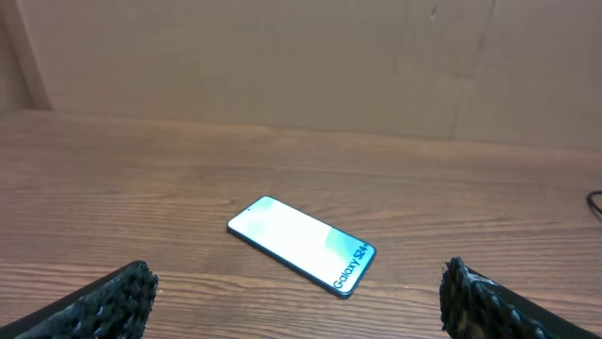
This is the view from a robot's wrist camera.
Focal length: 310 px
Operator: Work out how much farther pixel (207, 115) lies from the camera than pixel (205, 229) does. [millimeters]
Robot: 259 millimetres.
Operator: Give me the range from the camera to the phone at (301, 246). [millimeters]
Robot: 325 millimetres.
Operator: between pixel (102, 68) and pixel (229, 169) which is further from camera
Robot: Pixel (102, 68).
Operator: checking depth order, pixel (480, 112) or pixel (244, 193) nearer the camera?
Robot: Pixel (244, 193).
